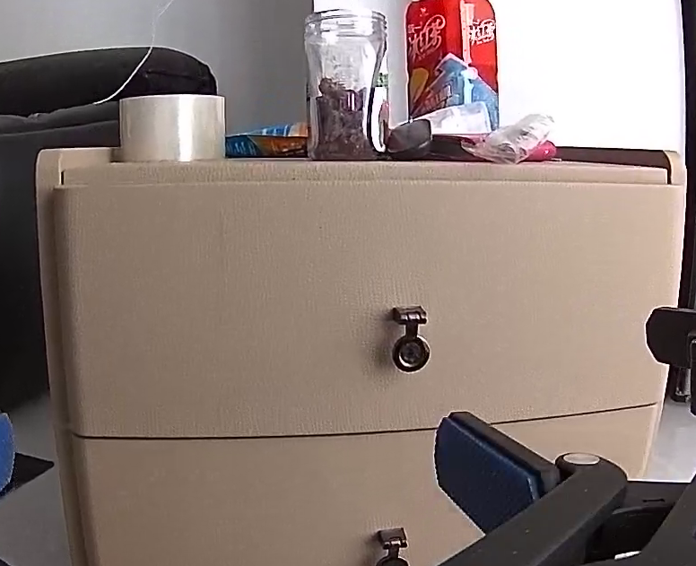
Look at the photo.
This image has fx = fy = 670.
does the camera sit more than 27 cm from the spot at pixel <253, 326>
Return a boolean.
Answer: True
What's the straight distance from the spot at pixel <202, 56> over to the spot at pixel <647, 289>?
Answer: Roughly 173.7 cm.
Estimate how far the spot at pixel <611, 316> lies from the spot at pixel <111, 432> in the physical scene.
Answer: Roughly 34.0 cm.
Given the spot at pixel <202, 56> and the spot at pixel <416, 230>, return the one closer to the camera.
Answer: The spot at pixel <416, 230>.
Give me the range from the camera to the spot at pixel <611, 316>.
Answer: Roughly 43.8 cm.
